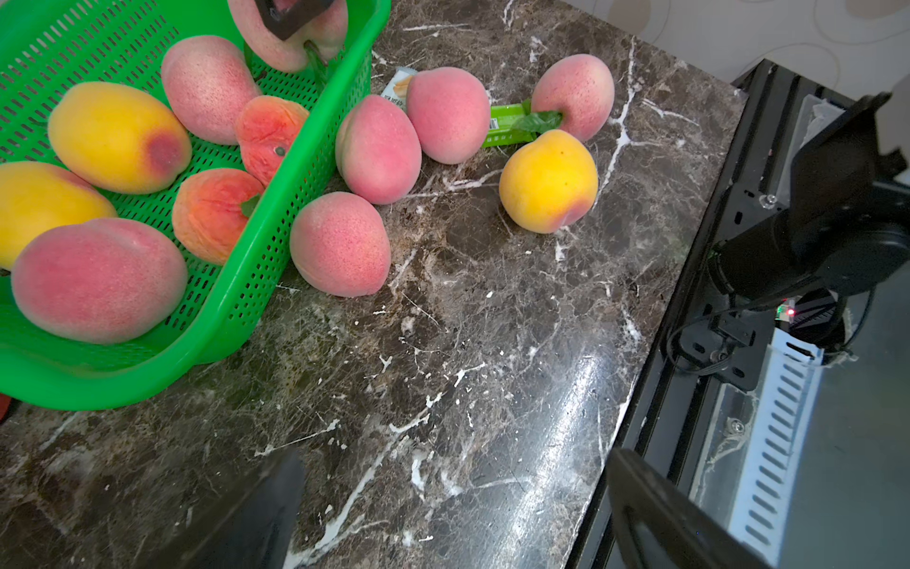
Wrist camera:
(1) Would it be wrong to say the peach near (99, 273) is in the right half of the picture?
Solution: yes
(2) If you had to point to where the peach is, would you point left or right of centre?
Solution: left
